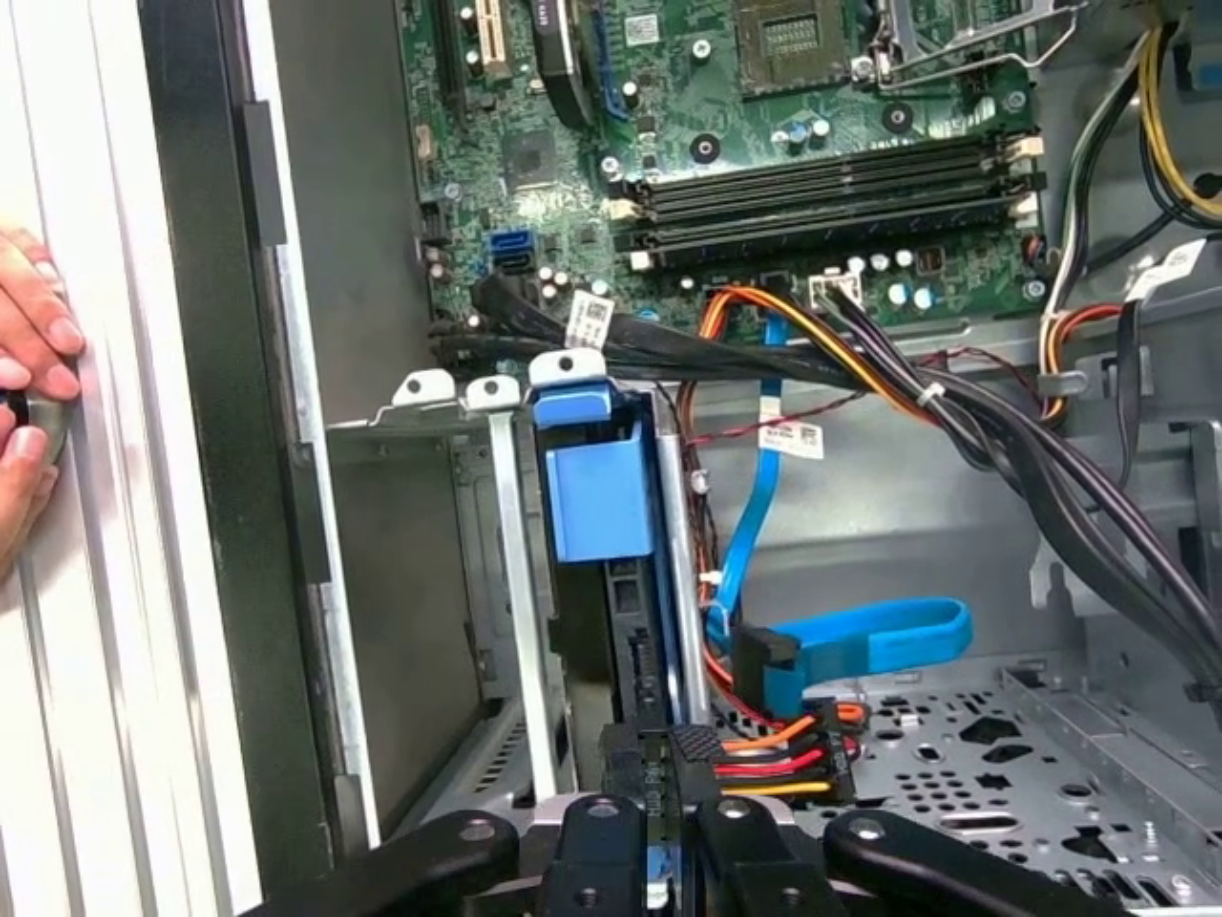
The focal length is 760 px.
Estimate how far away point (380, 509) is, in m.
0.25
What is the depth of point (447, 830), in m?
0.10
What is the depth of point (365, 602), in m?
0.23
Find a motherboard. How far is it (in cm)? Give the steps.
Position in the image: (646, 153)
Edge pixels: (417, 165), (1037, 165)
Apparent size = 1037 - 417 = 620 px
Actual size ~ 24.5 cm
Depth = focal length * actual size / apparent size = 760 * 24.5 / 620 = 30.0 cm
